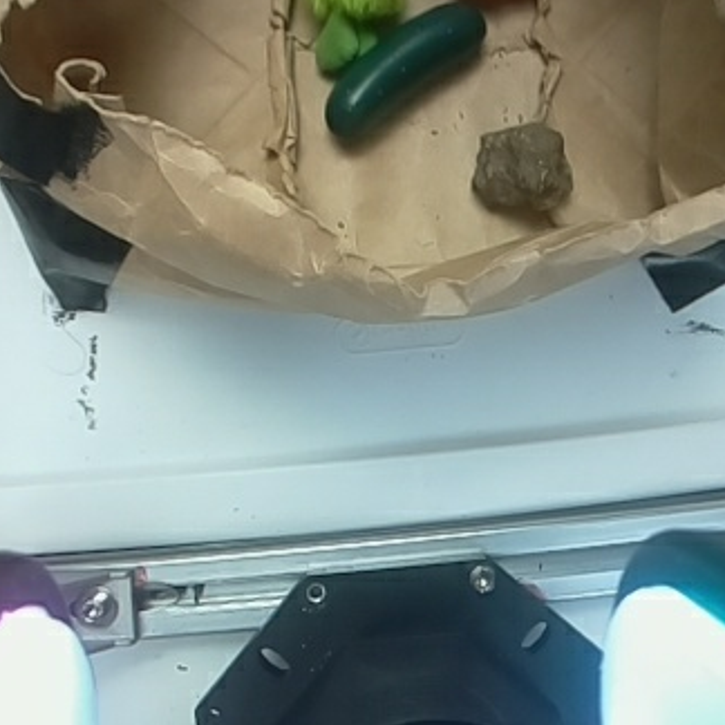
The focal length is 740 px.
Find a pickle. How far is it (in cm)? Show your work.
Position in the image: (401, 68)
Opposite edges: (325, 120), (478, 10)
Apparent span = √((478 − 325)² + (120 − 10)²) = 188 px
Physical span ≈ 7.3 cm
Depth = focal length × physical span / apparent span = 740 × 7.3 / 188 = 28.7 cm
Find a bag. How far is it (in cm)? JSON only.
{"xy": [198, 206], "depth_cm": 16.1}
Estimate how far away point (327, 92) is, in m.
0.29
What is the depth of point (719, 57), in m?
0.21
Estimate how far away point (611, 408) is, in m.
0.28
